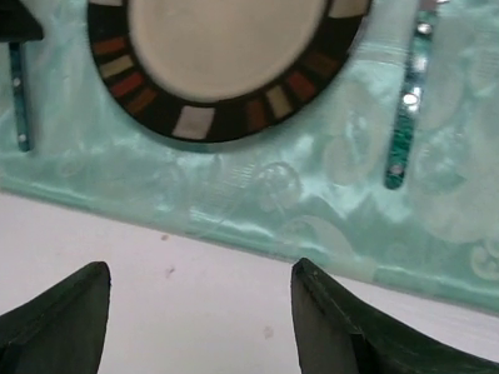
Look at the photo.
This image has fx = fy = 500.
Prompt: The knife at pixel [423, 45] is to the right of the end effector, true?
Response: Yes.

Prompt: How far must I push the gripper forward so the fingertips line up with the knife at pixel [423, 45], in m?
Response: Approx. 0.201 m.

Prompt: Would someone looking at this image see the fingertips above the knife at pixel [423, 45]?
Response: No.

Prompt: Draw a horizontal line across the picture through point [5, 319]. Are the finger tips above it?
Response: Yes.

